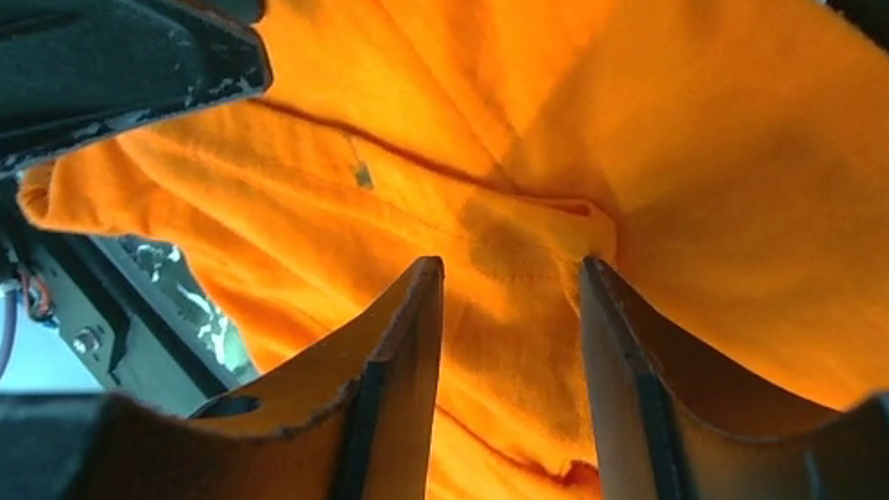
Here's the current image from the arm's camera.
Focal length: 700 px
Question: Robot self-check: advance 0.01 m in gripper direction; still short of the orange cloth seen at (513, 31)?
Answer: yes

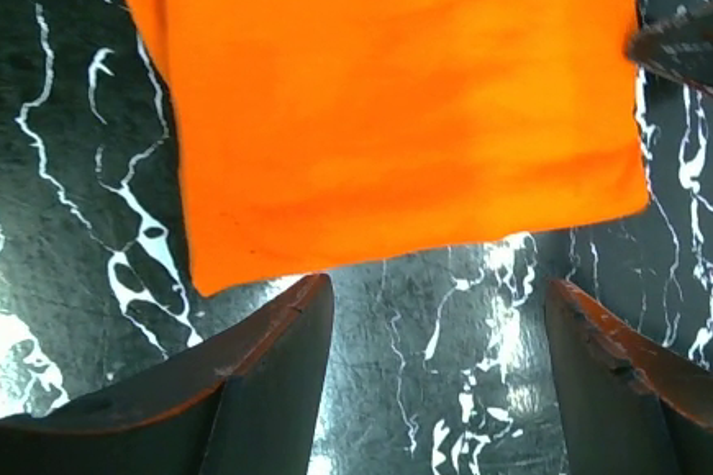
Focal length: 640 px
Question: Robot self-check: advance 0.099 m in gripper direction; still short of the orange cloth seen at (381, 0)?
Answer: yes

